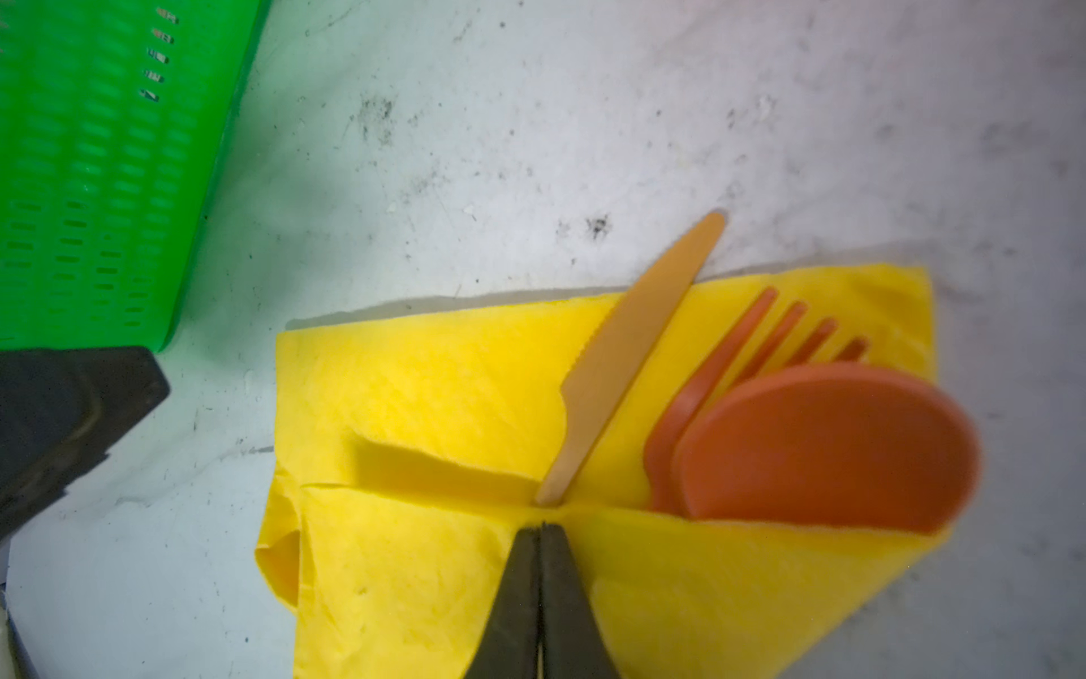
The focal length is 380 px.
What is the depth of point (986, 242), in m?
0.067
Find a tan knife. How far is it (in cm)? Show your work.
Position in the image: (608, 364)
Endpoints: (592, 337), (641, 366)
Apparent span = √((641 - 592)² + (366 - 337)²) = 57 px
Real span ≈ 1.3 cm
Depth = focal length × real span / apparent span = 380 × 1.3 / 57 = 8.7 cm
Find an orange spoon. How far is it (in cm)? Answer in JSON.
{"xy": [884, 458], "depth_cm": 6.5}
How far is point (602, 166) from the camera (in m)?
0.099
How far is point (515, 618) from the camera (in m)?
0.065
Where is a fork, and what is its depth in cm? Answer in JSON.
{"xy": [692, 397], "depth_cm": 8.3}
